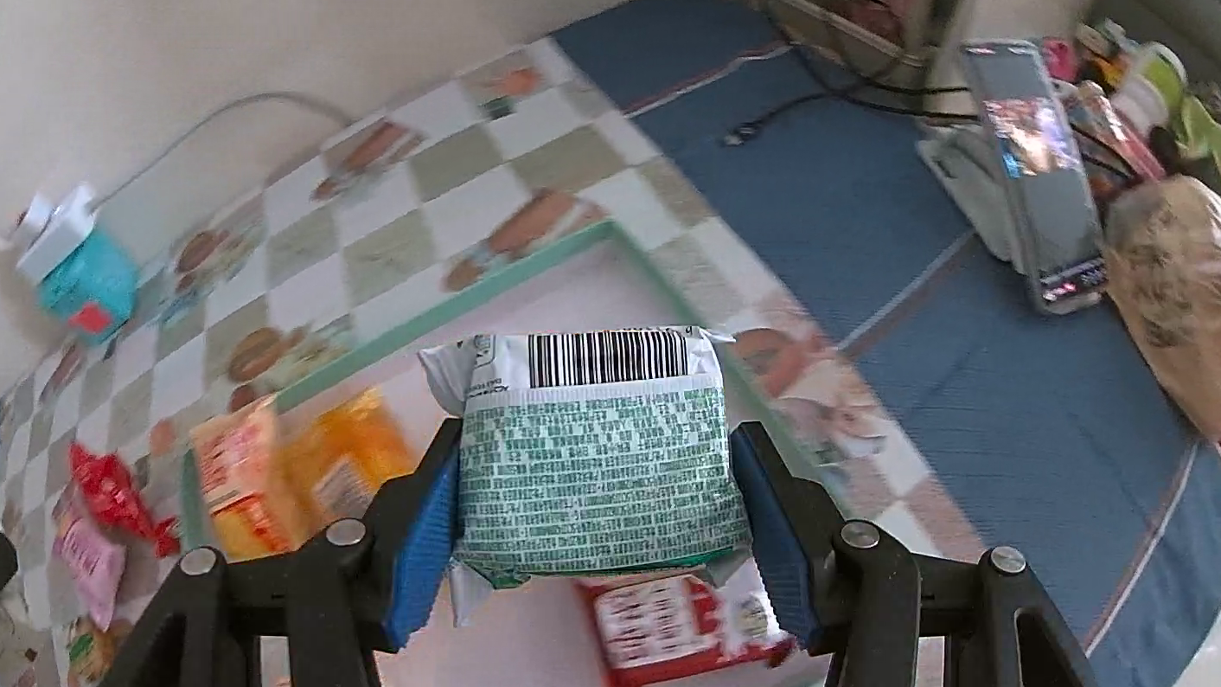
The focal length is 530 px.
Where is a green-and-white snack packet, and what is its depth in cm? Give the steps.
Position in the image: (594, 438)
Endpoints: (460, 469), (728, 429)
Size in the image = √((728 - 460)² + (469 - 429)²) = 271 px
True size ≈ 5.4 cm
Depth = focal length · true size / size in the image = 530 · 5.4 / 271 = 10.6 cm
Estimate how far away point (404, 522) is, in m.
0.077
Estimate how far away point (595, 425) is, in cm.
10.1
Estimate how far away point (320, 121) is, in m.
0.425
